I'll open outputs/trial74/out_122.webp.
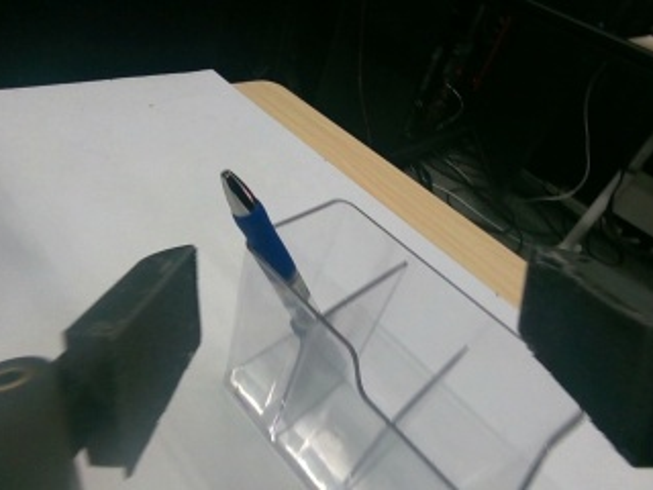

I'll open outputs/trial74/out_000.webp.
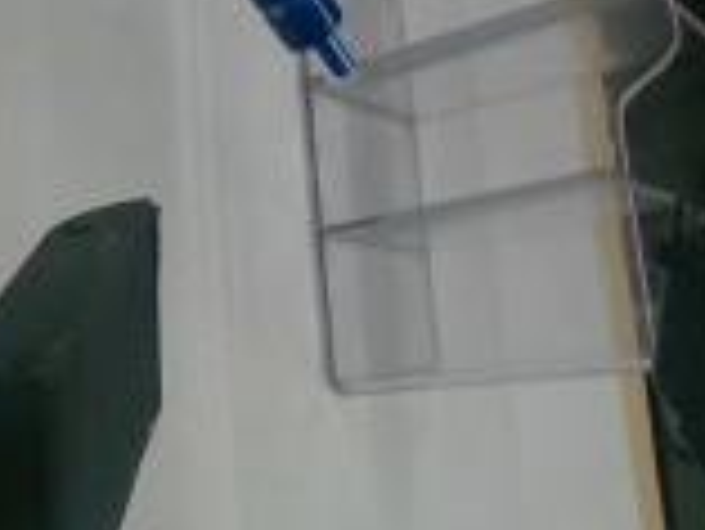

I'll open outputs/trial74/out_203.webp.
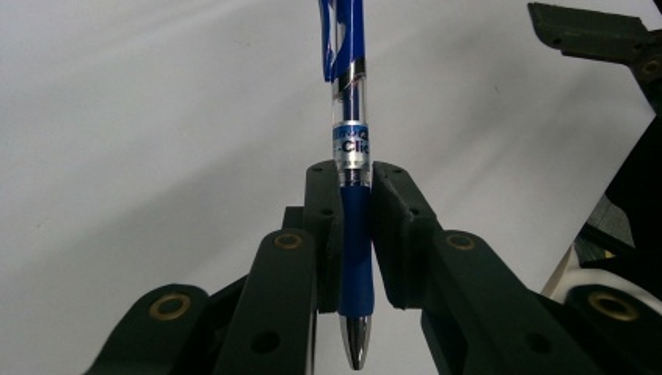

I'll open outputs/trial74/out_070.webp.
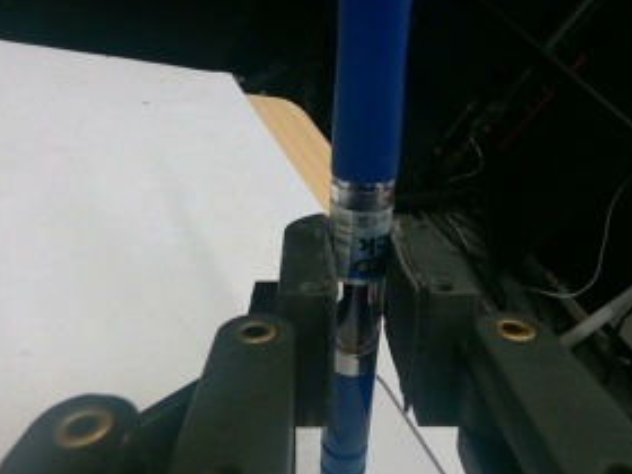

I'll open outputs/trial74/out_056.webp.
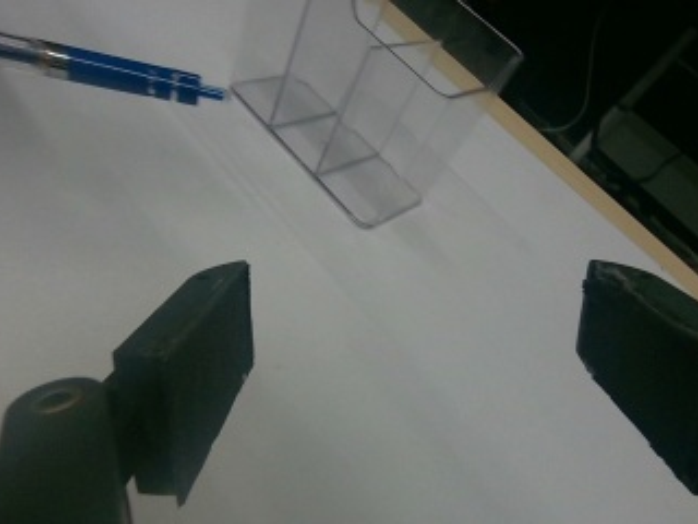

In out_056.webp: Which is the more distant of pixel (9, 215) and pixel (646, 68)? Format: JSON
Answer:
{"answer": "pixel (646, 68)"}
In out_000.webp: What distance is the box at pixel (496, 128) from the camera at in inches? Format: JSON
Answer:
{"answer_in": 9.0}
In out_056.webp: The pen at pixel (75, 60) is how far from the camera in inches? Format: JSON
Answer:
{"answer_in": 6.4}
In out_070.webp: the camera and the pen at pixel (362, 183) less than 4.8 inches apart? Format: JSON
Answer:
{"answer": true}
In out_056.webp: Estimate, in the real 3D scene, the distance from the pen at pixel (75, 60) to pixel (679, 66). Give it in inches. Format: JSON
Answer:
{"answer_in": 60.5}
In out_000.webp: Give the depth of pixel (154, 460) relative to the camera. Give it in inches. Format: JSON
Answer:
{"answer_in": 7.9}
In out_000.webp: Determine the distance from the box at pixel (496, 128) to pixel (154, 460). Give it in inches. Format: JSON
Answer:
{"answer_in": 4.2}
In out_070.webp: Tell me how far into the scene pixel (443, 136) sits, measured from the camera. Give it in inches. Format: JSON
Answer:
{"answer_in": 57.4}
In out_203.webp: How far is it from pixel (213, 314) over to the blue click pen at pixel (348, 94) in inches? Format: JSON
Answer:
{"answer_in": 2.6}
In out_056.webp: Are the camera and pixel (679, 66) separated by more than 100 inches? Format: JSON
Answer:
{"answer": false}
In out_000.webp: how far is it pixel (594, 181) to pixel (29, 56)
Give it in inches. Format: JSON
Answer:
{"answer_in": 4.8}
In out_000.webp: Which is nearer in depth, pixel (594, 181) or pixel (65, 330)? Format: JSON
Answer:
{"answer": "pixel (65, 330)"}
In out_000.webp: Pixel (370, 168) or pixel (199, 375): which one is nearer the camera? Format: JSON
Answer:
{"answer": "pixel (199, 375)"}
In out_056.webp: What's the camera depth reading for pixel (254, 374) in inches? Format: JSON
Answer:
{"answer_in": 7.2}
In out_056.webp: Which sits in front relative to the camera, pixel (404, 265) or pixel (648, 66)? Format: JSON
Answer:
{"answer": "pixel (404, 265)"}
